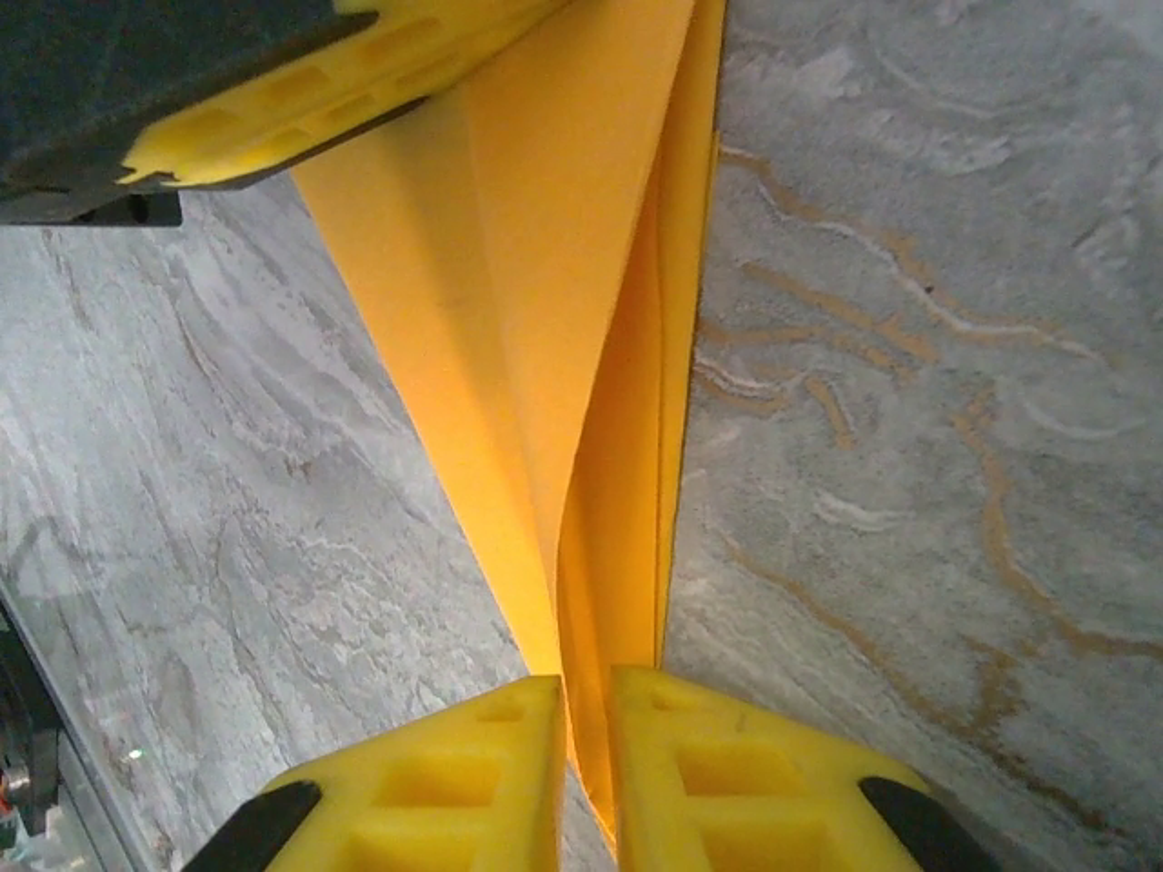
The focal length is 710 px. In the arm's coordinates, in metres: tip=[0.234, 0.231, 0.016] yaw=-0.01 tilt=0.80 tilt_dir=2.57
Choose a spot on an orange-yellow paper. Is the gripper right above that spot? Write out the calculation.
Orange-yellow paper: at (511, 227)
Where the gripper would land: (600, 701)
Gap right in the picture ≈ -0.014 m
Gap up in the picture ≈ 0.065 m
Picture right, in the arm's axes = (cos(yaw), sin(yaw)) = (cos(-0.01), sin(-0.01)) = (1.000, -0.010)
Picture up, in the arm's axes = (-sin(yaw), cos(yaw)) = (0.010, 1.000)
Move = gap right × picture right + gap up × picture up = -0.014 × (1.000, -0.010) + 0.065 × (0.010, 1.000) = (-0.013, 0.065) m
New position = tip + move = (0.234, 0.231) + (-0.013, 0.065) = (0.221, 0.296) m
Length of the move = √((-0.013)² + 0.065²) = 0.066 m
Lined up (within 0.02 m)? 0.066 ≥ 0.02, so no
